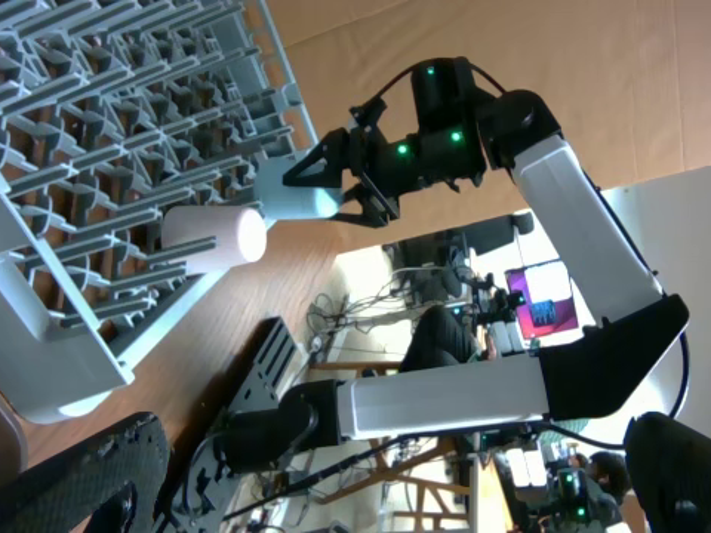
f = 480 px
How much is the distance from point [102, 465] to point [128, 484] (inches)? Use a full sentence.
The segment joining point [102, 465] and point [128, 484] has a length of 0.4 inches.

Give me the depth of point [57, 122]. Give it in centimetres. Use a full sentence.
Along the camera's viewing axis, point [57, 122] is 42.6 centimetres out.

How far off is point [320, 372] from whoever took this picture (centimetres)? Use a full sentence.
Relative to the camera, point [320, 372] sits at a depth of 252.5 centimetres.

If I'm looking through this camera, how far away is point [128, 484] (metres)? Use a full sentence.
Measured from the camera, point [128, 484] is 0.086 metres away.

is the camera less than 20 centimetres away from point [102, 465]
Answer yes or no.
yes

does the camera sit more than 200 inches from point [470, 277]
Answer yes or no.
no

